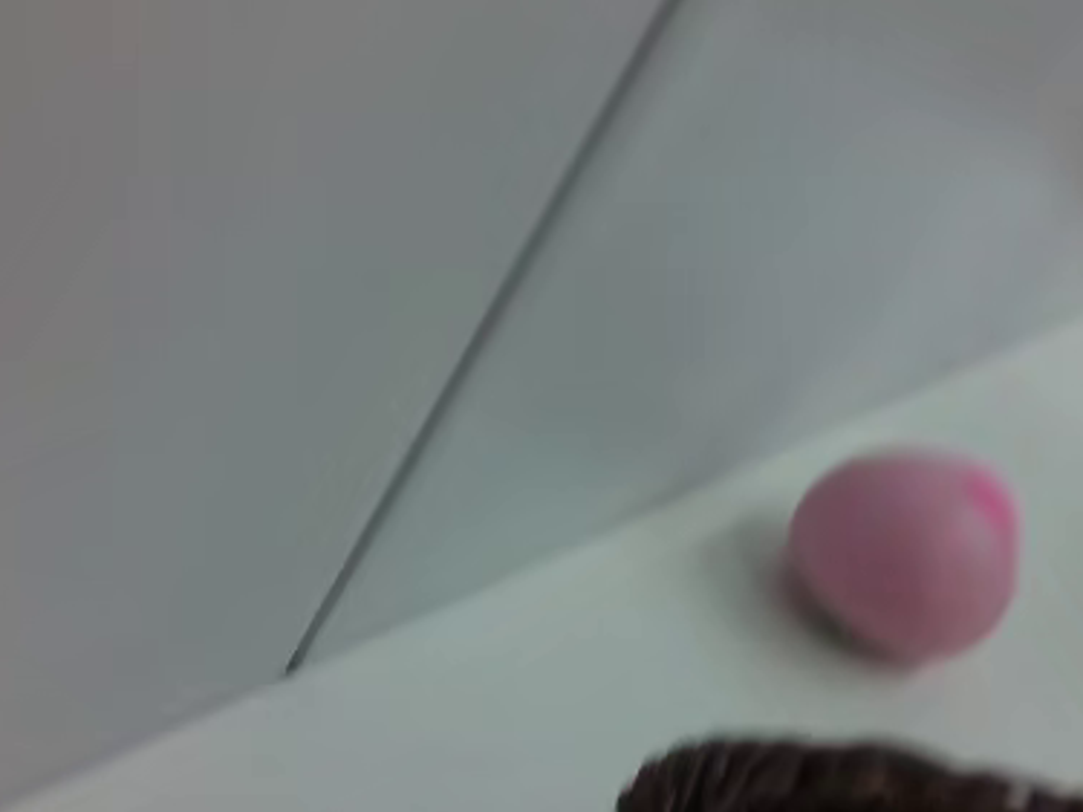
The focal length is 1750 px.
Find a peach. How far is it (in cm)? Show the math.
Position in the image: (902, 553)
Edge pixels: (781, 557), (1018, 557)
Size in the image = 1018 - 781 = 237 px
Actual size ≈ 6.6 cm
Distance = focal length * actual size / size in the image = 1750 * 6.6 / 237 = 48.7 cm
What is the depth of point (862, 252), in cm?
48.3
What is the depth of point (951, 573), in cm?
49.1
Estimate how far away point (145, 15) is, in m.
0.22
